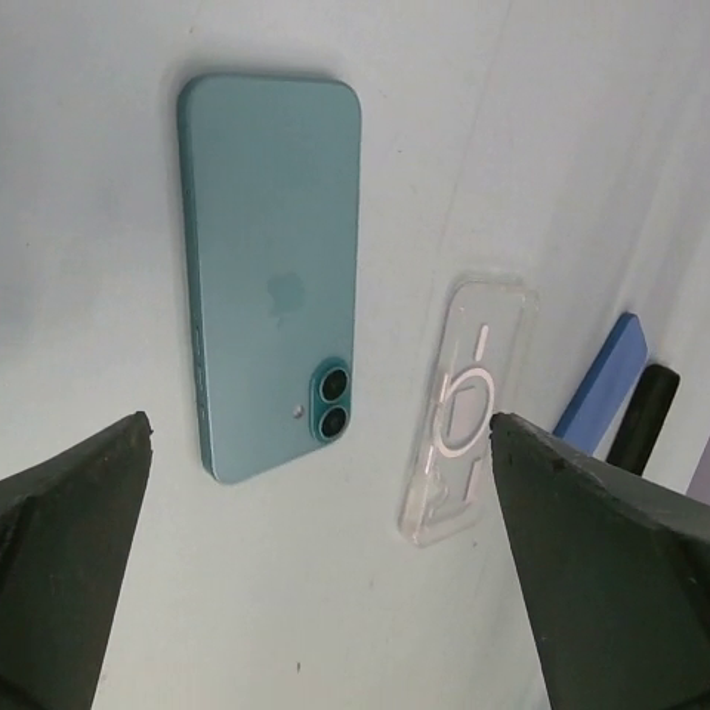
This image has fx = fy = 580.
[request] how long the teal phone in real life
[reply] Approximately 5.7 inches.
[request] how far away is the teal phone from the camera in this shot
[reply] The teal phone sits about 7.5 inches away.
